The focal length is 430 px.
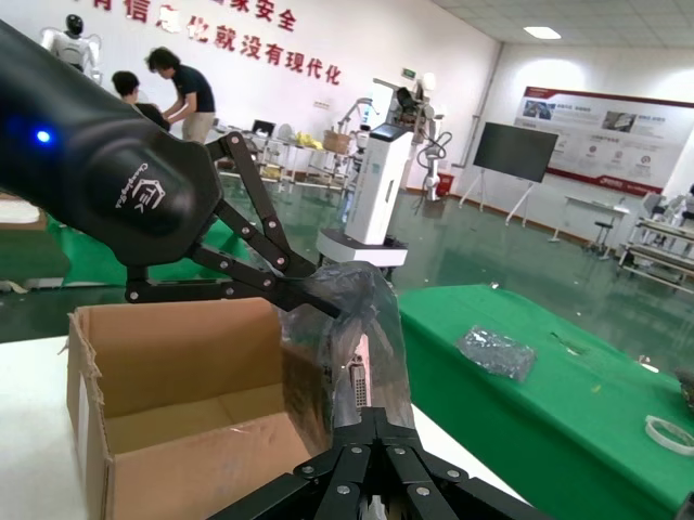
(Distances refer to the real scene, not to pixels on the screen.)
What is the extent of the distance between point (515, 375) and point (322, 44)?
5830mm

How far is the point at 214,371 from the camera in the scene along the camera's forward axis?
1.975 ft

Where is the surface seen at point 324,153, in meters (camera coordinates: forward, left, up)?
(5.886, 0.339, 1.518)

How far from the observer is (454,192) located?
7786mm

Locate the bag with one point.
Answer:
(358, 314)

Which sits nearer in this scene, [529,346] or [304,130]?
[529,346]

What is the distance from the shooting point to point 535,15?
589.7 cm

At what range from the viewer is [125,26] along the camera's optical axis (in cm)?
464.9

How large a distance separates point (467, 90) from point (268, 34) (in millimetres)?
3537

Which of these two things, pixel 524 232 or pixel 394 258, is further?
pixel 524 232

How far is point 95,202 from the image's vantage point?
8.42 inches

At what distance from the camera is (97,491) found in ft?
1.12

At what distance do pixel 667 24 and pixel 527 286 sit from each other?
159.16 inches

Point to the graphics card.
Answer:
[355,381]

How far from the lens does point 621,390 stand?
3.315 feet

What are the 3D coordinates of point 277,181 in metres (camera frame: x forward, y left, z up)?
(5.630, 0.955, 1.079)

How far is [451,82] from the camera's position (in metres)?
6.96

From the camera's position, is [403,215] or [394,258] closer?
[394,258]

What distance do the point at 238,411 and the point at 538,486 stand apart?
0.64 m
